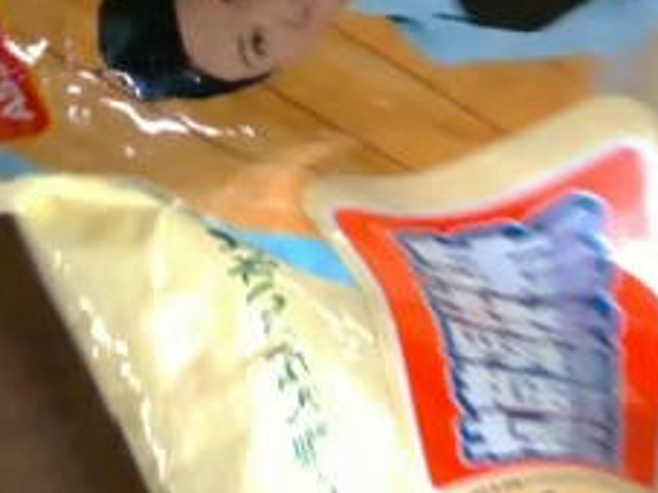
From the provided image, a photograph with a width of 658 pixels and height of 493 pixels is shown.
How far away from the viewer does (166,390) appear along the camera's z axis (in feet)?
0.469

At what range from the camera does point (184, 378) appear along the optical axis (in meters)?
0.143

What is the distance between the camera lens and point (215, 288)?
0.142 metres

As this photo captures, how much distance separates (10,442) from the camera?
163 mm
